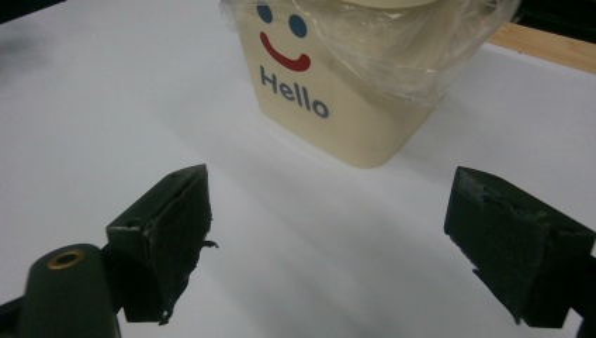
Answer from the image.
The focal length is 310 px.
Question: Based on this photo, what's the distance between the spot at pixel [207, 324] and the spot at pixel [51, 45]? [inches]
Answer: around 17 in

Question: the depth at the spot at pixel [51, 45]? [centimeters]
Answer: around 40 cm

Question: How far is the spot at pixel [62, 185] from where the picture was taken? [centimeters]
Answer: around 25 cm

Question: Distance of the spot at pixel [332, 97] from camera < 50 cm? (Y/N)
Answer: Y

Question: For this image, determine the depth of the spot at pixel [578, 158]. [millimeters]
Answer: around 236 mm

